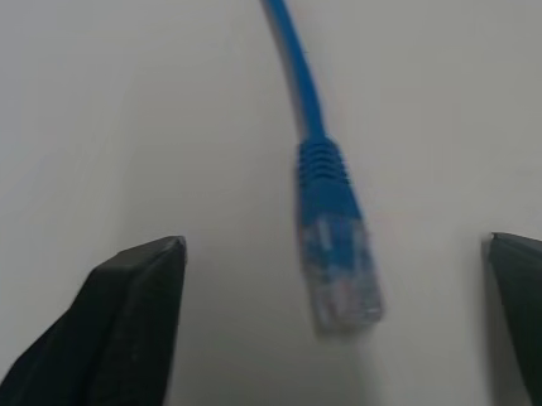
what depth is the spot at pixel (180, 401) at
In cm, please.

Around 8.9 centimeters

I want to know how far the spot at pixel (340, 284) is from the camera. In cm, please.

Around 9.5 centimeters

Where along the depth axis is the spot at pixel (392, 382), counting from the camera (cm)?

Around 9.0 centimeters

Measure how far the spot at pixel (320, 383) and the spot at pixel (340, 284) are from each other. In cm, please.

Around 1.9 centimeters

